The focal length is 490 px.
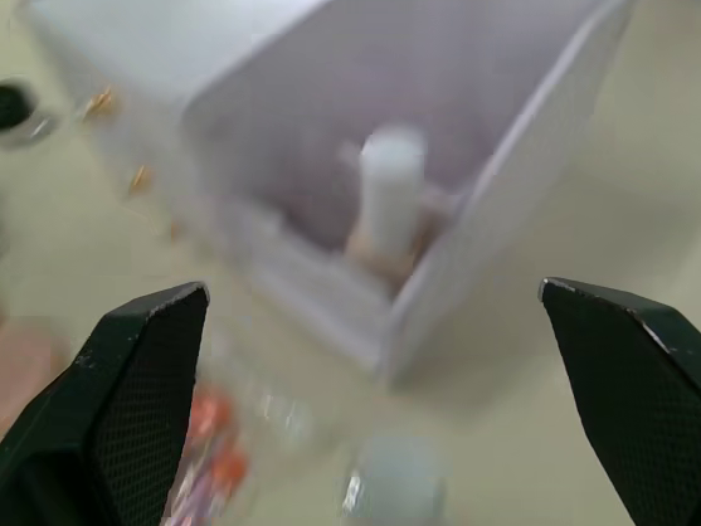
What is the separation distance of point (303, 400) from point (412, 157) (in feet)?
0.441

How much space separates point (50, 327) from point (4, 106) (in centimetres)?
21.3

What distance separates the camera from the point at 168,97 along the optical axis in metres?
0.207

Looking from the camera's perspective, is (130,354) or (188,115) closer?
(130,354)

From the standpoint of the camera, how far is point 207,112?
0.206 m

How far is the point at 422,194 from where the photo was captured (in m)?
0.204

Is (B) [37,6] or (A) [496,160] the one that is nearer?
(A) [496,160]

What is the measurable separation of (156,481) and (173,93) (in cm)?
17.7

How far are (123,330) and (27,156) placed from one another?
392mm

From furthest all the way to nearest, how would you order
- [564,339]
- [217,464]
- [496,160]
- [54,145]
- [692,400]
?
[54,145] > [217,464] > [496,160] > [564,339] > [692,400]

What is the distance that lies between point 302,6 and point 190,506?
0.801 feet

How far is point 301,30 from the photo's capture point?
22.3 cm

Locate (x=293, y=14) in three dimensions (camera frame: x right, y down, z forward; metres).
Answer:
(-0.026, -0.115, 0.224)

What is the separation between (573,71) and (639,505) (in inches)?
7.08

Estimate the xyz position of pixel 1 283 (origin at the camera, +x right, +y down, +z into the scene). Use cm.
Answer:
(-21.8, 1.3, 29.9)

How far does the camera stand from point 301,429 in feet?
0.788

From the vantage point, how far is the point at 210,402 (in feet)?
0.799

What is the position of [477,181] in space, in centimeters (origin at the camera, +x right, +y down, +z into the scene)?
(4.9, -3.2, 19.2)

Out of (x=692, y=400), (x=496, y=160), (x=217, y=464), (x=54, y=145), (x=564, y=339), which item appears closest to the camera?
(x=692, y=400)

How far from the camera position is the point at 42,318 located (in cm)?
28.3

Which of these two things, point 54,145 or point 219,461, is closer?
point 219,461

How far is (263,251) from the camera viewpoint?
257mm

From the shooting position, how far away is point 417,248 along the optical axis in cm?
21.9
